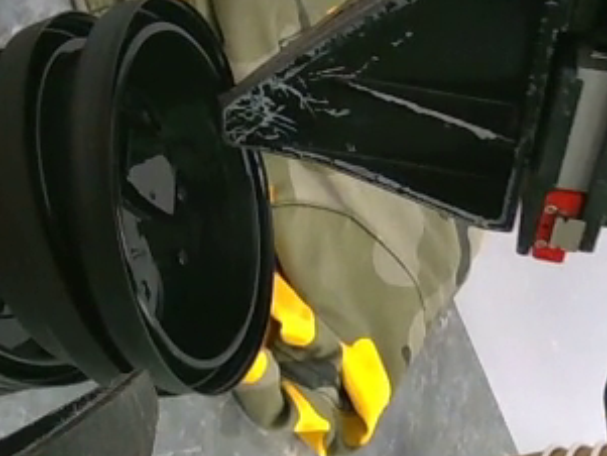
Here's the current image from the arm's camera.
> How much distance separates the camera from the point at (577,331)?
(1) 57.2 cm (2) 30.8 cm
1
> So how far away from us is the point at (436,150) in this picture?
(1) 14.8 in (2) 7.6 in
2
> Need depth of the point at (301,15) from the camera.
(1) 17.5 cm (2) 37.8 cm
2
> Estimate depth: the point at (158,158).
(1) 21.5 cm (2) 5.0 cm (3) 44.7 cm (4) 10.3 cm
1
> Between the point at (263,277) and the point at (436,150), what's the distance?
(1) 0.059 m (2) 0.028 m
1
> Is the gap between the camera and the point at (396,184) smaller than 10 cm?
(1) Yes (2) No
2
